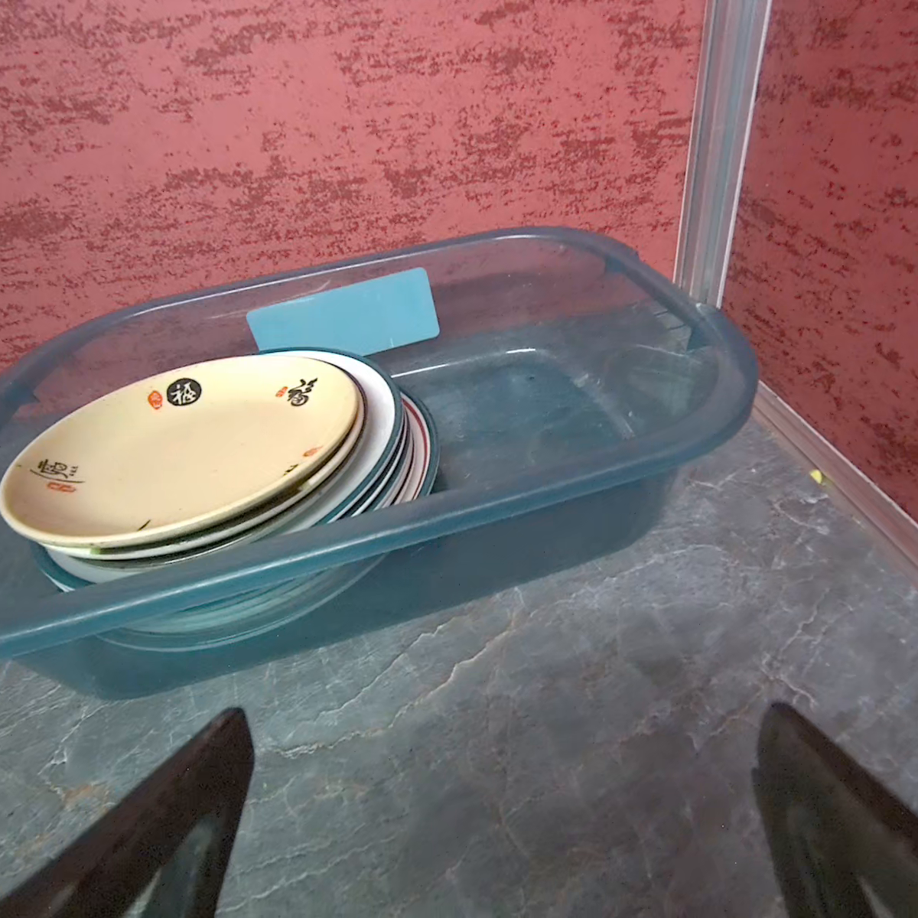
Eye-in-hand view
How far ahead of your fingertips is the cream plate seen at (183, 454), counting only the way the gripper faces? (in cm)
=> 17.3 cm
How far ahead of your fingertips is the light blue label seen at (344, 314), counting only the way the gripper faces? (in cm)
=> 29.9 cm
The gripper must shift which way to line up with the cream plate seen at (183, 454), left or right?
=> Left
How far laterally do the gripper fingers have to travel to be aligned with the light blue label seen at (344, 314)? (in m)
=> Left by 0.101 m
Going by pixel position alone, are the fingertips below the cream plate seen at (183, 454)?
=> Yes
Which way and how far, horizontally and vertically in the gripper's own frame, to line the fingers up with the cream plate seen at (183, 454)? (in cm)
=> Left by 15.6 cm, then down by 3.4 cm
